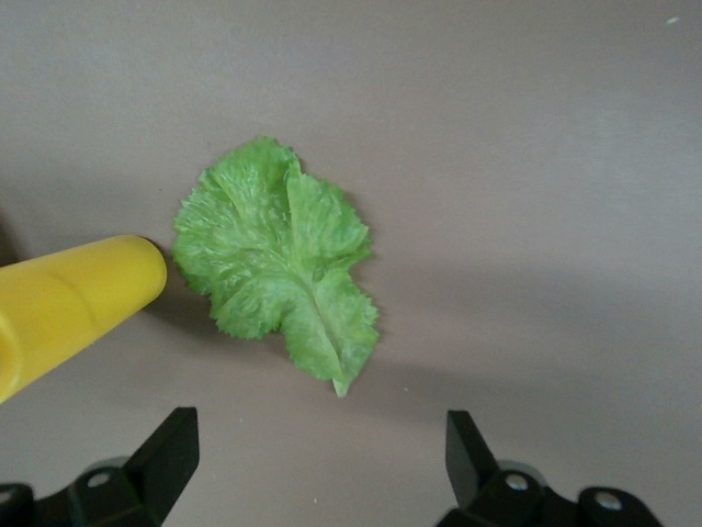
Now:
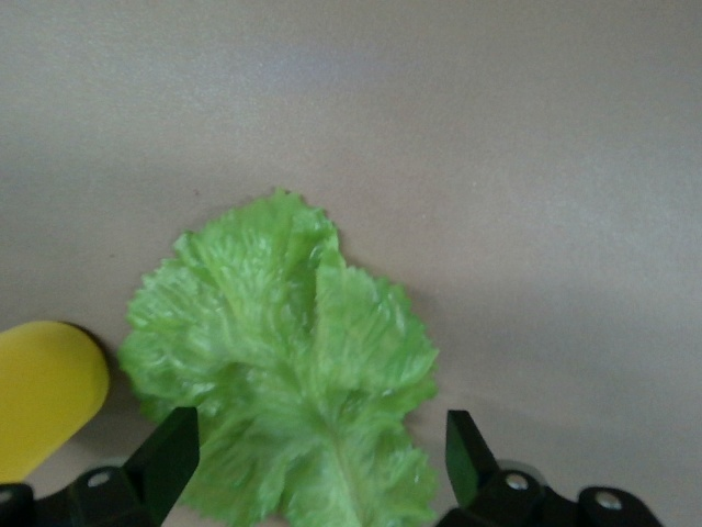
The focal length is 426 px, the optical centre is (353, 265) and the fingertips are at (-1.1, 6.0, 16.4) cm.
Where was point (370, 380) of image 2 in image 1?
[325, 246]
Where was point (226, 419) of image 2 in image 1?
[242, 285]
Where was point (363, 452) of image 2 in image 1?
[329, 298]
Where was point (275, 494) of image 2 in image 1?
[275, 321]
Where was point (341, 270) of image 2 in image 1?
[299, 178]
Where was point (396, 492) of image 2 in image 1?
[353, 324]
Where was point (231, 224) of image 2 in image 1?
[232, 158]
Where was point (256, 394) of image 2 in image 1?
[258, 267]
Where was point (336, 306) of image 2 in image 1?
[299, 200]
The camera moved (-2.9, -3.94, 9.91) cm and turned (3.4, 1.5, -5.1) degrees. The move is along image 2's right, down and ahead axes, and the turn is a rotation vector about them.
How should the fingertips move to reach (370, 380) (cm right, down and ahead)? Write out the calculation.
In image 1: (325, 246)
Lens distortion: small
Without the rotation = (325, 246) rotated by (-3.4, -1.5, 5.1) degrees = (315, 268)
Shift in y = 268 - 380 = -112 px
Pixels from centre = 268 - 265 = 3 px
Depth = (focal length * move down - pixels from centre * move ahead) / shift = (426 * (-3.94) - 3 * 9.91) / (-112) = (-1678.44 - 29.73) / (-112) = -1708.17 / (-112) = 15.3 cm
Right of the camera = (x - centre x) * depth / focal length = (370 - 353) * 15.3 / 426 = 0.6 cm
Down from the camera = (y - centre y) * depth / focal length = (380 - 265) * 15.3 / 426 = 4.1 cm
From the fingertips = (right, down, depth) - fingertips = (0.6, 4.1, 15.3) - (-1.1, 6.0, 16.4) = (1.7, -1.9, -1.1) cm
If I closed now, would that point be between the fingertips? no
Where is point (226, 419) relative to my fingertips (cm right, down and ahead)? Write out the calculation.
In image 1: (242, 285)
Lens distortion: small
Without the rotation = (242, 285) rotated by (-3.4, -1.5, 5.1) degrees = (227, 300)
Shift in y = 300 - 419 = -119 px
Pixels from centre = 300 - 265 = 35 px
Depth = (focal length * move down - pixels from centre * move ahead) / shift = (426 * (-3.94) - 35 * 9.91) / (-119) = (-1678.44 - 346.85) / (-119) = -2025.29 / (-119) = 17.0 cm
Right of the camera = (x - centre x) * depth / focal length = (226 - 353) * 17.0 / 426 = -5.1 cm
Down from the camera = (y - centre y) * depth / focal length = (419 - 265) * 17.0 / 426 = 6.1 cm
From the fingertips = (right, down, depth) - fingertips = (-5.1, 6.1, 17.0) - (-1.1, 6.0, 16.4) = (-4.0, 0.1, 0.6) cm
If I closed now, would that point be between the fingertips? maybe
